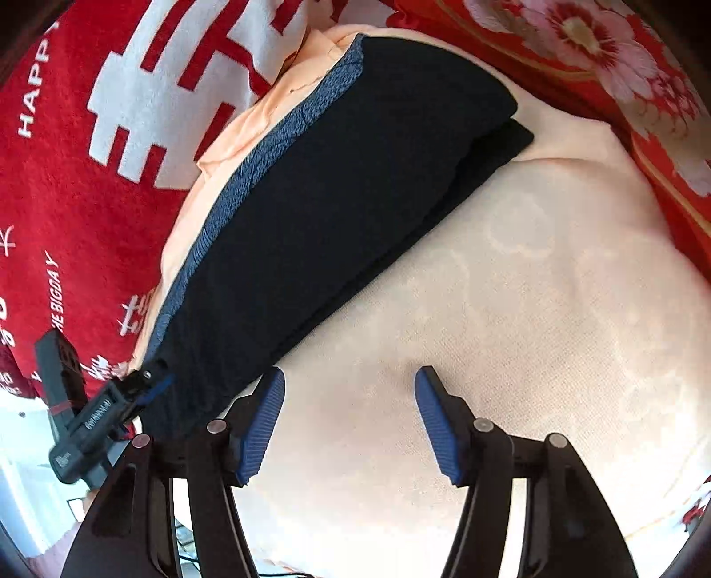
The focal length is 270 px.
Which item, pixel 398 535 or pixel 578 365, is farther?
pixel 398 535

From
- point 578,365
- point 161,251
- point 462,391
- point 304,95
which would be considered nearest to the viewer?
point 578,365

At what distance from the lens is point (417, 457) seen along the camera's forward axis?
14.4cm

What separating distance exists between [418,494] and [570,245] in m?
0.171

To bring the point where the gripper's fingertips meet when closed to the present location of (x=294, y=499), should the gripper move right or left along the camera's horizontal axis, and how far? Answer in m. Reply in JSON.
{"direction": "left", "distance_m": 0.051}

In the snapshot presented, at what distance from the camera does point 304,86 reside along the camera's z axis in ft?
0.662

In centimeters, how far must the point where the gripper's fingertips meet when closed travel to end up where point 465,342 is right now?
6.2

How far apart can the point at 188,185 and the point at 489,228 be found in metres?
0.310

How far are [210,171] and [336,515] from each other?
1.181 ft

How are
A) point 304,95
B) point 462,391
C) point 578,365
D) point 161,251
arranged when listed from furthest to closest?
point 161,251
point 304,95
point 462,391
point 578,365

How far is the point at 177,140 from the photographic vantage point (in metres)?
0.202

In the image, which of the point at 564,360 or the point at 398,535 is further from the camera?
the point at 398,535

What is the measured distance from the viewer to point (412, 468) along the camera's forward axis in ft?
0.477

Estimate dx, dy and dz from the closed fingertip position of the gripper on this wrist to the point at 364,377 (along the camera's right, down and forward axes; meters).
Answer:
(0.007, 0.009, 0.035)

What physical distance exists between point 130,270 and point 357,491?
405 mm

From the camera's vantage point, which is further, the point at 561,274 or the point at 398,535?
the point at 398,535

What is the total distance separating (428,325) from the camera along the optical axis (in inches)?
5.77

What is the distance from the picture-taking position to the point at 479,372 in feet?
0.424

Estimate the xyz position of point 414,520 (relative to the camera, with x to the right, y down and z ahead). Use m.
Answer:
(0.044, 0.149, 0.140)

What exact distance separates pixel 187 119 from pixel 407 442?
0.331 meters

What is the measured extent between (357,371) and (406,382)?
0.106 feet

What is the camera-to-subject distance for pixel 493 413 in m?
0.123

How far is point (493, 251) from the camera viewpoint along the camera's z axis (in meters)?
0.126

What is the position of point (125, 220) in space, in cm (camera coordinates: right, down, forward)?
(-28.1, -10.2, 24.3)

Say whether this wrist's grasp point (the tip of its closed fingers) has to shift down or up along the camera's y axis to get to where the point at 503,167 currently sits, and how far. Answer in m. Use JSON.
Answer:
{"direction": "up", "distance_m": 0.112}

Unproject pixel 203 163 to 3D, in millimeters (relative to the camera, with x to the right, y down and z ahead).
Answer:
(-163, -154, 243)

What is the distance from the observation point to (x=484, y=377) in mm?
128
